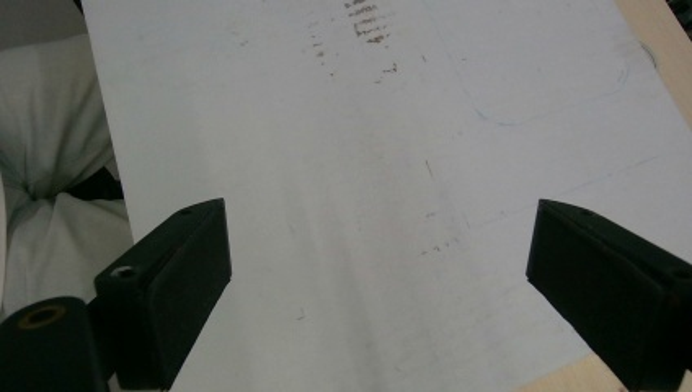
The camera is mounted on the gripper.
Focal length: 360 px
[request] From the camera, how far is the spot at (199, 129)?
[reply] 28.8 cm
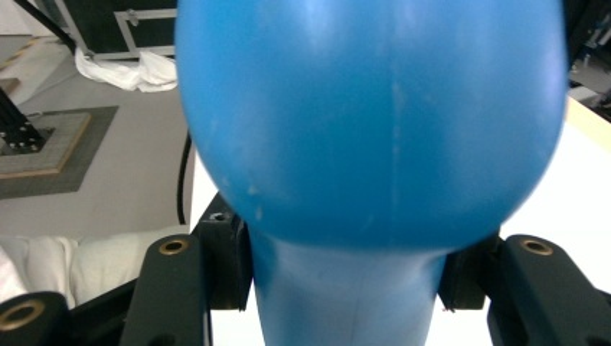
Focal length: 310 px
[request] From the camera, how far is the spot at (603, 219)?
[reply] 31.6 cm
